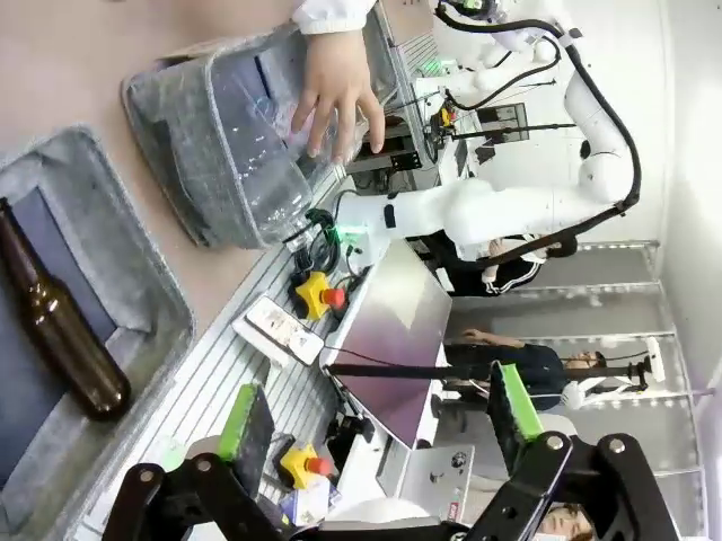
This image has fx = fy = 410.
What's the range from the camera to point (137, 157)? Around 37cm.
What distance separates point (119, 144) from the camera? Around 35cm.
Range to point (622, 232)? Around 341cm.
Out of point (513, 26) and point (475, 169), which is closer in? Point (513, 26).
Which has more distance from the camera: point (455, 144) or point (592, 295)? Point (592, 295).
How long would a straight line from point (513, 26) to point (137, 157) be? Around 78cm.
What distance is there between point (475, 169) and point (119, 144)? Around 281cm.
What's the 3D distance point (455, 144) to point (592, 295)? Around 210cm.
